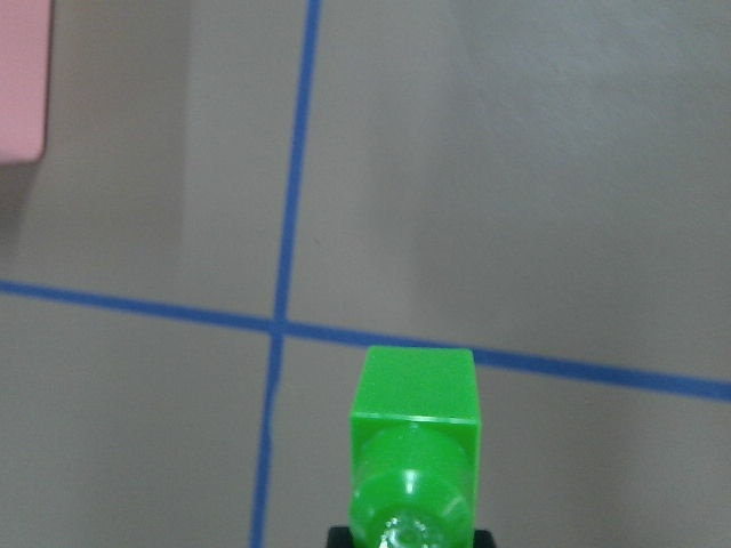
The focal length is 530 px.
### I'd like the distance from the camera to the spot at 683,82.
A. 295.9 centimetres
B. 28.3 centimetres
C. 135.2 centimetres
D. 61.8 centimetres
B

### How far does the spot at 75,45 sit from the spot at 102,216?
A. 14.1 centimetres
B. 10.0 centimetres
A

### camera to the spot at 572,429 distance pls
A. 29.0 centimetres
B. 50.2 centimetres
A

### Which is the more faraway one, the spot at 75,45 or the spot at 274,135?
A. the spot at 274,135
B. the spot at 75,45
B

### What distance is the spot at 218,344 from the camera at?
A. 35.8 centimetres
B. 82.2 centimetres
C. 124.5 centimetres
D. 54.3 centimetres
A

